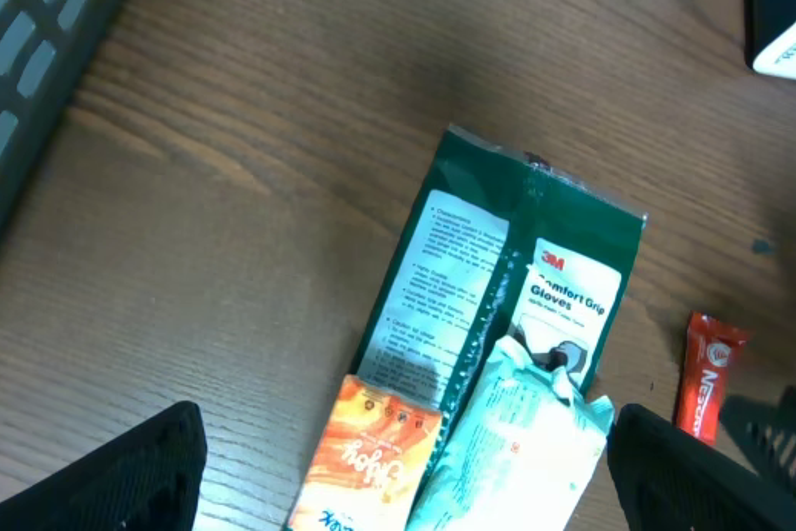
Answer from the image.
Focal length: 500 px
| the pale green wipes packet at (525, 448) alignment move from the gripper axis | 6 centimetres to the right / 12 centimetres down |
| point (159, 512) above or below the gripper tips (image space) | below |
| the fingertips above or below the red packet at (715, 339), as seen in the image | below |
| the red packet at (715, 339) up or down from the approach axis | down |
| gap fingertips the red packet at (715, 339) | 29 centimetres |
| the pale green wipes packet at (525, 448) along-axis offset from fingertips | 11 centimetres |
